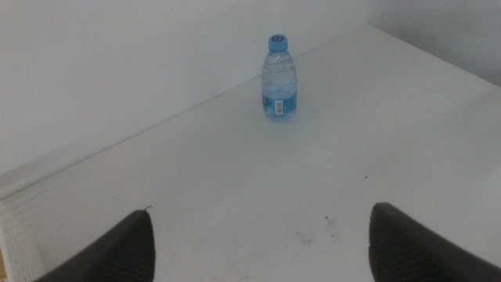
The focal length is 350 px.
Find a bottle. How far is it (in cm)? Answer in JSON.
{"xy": [279, 81], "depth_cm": 61.5}
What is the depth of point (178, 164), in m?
0.638
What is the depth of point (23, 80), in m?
0.525
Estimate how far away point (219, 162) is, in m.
0.631
